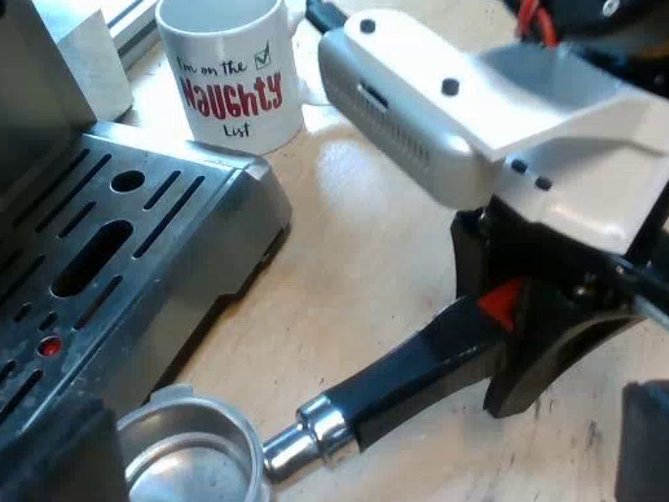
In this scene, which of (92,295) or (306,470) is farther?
(92,295)

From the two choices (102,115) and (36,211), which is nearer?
(36,211)

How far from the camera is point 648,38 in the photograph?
200 millimetres

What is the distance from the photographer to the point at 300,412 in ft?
0.912

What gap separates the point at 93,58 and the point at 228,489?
37.7 cm

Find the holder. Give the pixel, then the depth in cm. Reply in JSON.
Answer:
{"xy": [190, 480], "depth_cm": 27.2}

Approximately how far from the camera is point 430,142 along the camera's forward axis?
229mm

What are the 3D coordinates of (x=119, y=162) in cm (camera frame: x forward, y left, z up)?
(45.8, 12.4, 5.1)

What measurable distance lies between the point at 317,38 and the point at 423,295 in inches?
11.61

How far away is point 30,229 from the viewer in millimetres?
425

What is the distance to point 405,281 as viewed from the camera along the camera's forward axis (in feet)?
1.464

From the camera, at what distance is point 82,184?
0.450 meters

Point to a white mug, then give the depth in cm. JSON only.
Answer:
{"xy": [237, 60], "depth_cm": 48.8}

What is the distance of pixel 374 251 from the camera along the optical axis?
46.6 centimetres

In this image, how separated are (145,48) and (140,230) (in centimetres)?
28.8

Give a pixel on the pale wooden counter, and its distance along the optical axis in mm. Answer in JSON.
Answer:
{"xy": [391, 267], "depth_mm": 456}

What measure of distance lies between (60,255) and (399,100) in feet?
0.782

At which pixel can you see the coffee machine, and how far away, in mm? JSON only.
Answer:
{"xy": [3, 98], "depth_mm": 432}

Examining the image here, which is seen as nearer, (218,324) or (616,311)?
(616,311)

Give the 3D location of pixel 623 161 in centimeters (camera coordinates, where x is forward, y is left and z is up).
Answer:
(24.5, -9.0, 2.8)

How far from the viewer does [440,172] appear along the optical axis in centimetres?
23.0
